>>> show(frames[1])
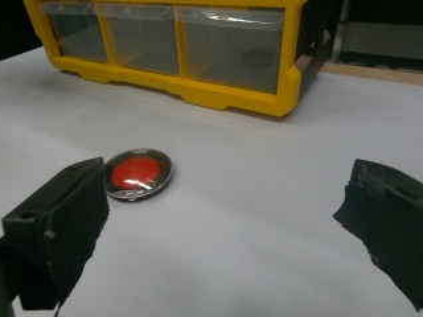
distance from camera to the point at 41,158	271 millimeters
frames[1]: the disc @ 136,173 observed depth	234 millimeters
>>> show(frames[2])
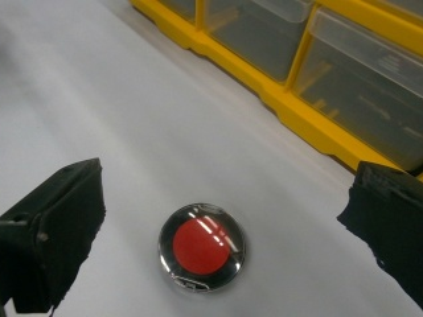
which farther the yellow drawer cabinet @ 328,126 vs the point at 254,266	The yellow drawer cabinet @ 328,126
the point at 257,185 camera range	238 millimeters
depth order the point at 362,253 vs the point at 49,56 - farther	The point at 49,56
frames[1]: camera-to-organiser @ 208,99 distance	328 millimeters
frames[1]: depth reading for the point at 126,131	304 millimeters
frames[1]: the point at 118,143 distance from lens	287 millimeters
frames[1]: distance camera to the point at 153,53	347 millimeters
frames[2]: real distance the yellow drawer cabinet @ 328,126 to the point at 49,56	302 millimeters
